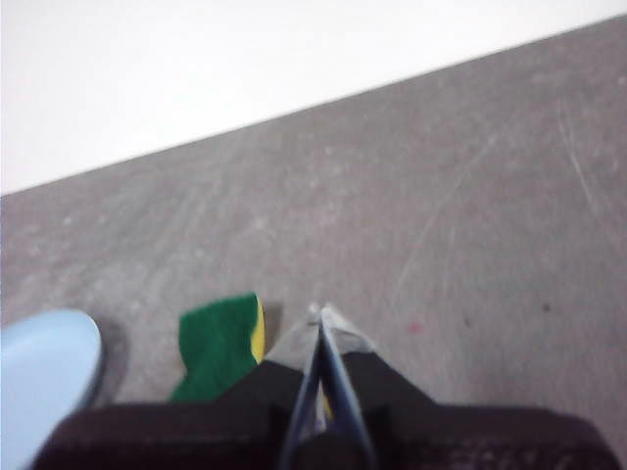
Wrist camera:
How far apart are the fingertips and the sponge at pixel [220, 333]? Answer in a sentence. Right now, the sponge at pixel [220, 333] is 221mm from the gripper tips.
teleop check: sideways distance from claw to the light-blue plate at pixel [53, 348]? Answer in a sentence. In the left-right direction, the light-blue plate at pixel [53, 348] is displaced from the claw by 256mm left.
The light-blue plate at pixel [53, 348] relative to the end effector axis, up/down, as seen from the wrist camera? Answer in a sentence. To bring the jaws onto the light-blue plate at pixel [53, 348] vertically in the wrist view, the gripper should travel 184mm down.
How far in the gripper's pointing direction does the light-blue plate at pixel [53, 348] lie beyond the fingertips? Answer in a sentence. Only counting the approach direction, the light-blue plate at pixel [53, 348] is forward of the fingertip plane by 242mm.
